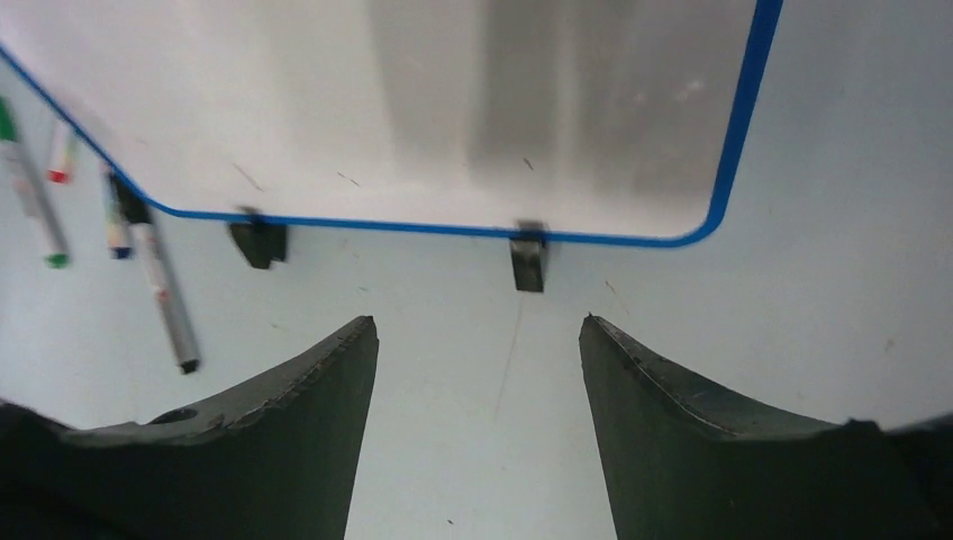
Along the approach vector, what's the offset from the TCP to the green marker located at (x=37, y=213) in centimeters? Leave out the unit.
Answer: 16.1
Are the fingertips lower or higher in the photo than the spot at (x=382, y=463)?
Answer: higher
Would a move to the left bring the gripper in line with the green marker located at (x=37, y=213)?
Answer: yep
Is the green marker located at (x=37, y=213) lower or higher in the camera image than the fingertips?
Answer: higher
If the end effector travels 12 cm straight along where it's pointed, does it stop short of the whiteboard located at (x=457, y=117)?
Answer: nope
